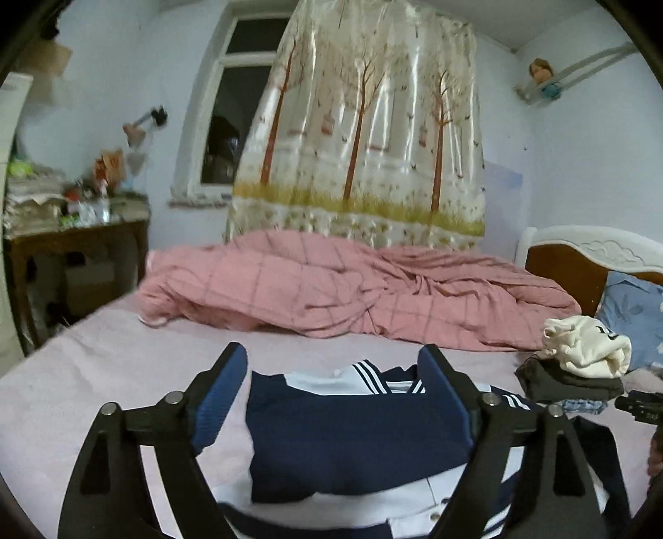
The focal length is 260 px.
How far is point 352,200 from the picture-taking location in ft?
3.944

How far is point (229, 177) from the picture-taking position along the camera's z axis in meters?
1.371

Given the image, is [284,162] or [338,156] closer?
[284,162]

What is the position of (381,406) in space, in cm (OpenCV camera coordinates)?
(8.9, 22.8, 40.1)

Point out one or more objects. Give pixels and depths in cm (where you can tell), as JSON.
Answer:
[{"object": "pink bed sheet", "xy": [104, 365]}, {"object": "cluttered wooden table", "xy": [75, 241]}, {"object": "crumpled pink quilt", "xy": [352, 286], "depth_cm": 76.0}]

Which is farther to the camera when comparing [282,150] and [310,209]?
[310,209]

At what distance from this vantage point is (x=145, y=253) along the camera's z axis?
1.214 m

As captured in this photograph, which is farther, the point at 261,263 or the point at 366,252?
the point at 366,252

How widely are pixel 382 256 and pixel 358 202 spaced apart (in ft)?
1.273

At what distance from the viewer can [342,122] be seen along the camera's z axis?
3.817 ft

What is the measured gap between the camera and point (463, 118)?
3.697 ft

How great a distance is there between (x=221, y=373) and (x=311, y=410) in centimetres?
33.7

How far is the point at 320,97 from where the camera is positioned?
1.032 meters

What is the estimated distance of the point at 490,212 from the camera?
1291 mm

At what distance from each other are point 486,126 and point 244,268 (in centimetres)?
161.2

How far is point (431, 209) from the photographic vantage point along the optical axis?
4.095 feet

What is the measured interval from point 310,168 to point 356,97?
1.692 feet

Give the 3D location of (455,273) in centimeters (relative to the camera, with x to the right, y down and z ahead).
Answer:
(45.7, -1.2, 85.8)
